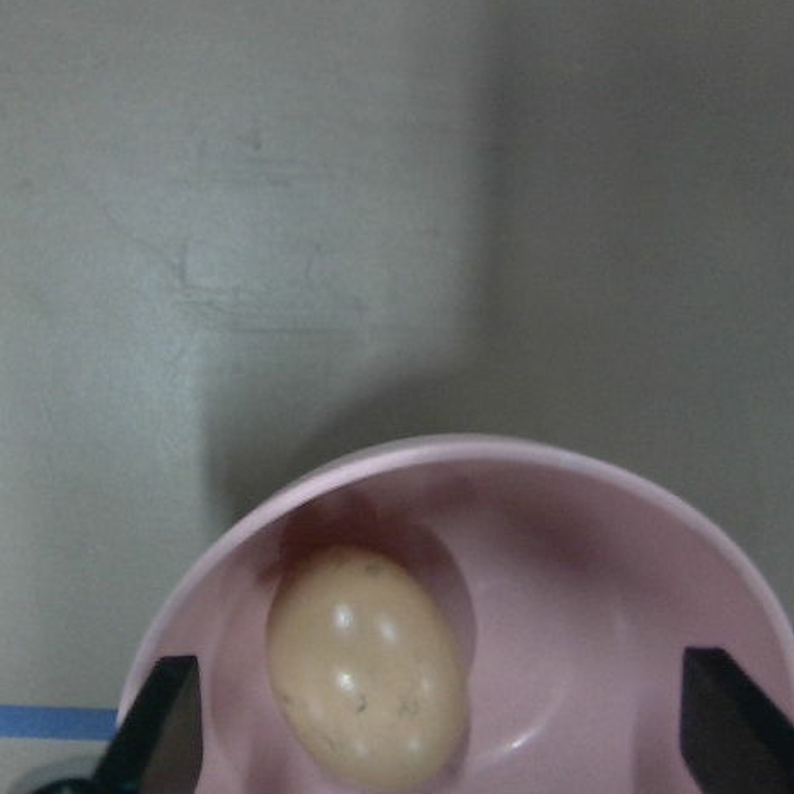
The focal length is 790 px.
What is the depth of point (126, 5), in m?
0.171
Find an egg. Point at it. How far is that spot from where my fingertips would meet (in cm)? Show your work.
Where the fingertips would meet: at (433, 670), depth: about 16.0 cm
Egg: at (362, 650), depth: about 16.8 cm
Ahead = object depth - fingertip depth = 16.8 - 16.0 = 0.8 cm
Right of the fingertips: about -1.5 cm
Down from the fingertips: about -0.2 cm
Straight-line distance = sqrt(ahead^2 + right^2 + down^2) = sqrt(0.8^2 + (-1.5)^2 + (-0.2)^2) = 1.7 cm
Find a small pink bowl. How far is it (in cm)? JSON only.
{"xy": [575, 576], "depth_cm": 19.1}
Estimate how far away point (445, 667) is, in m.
0.173
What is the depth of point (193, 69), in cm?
17.4
